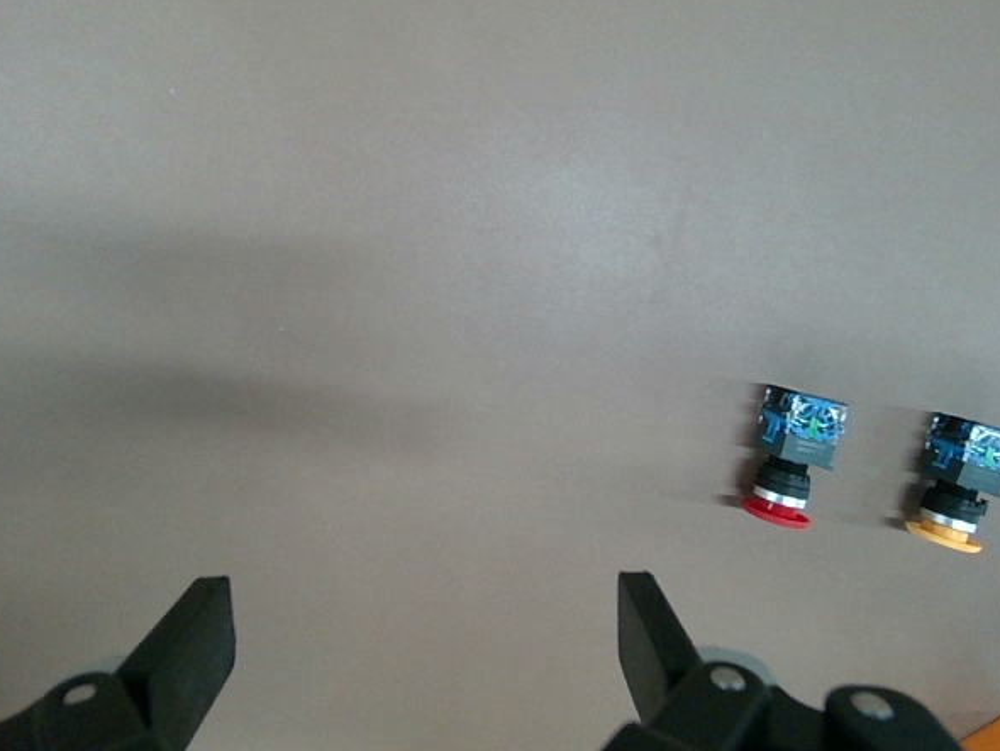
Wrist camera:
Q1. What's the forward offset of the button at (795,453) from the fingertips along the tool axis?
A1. 20.3 centimeters from the fingertips.

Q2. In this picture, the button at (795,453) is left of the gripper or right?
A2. The answer is right.

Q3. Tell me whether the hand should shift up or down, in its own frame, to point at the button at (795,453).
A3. The gripper should go down.

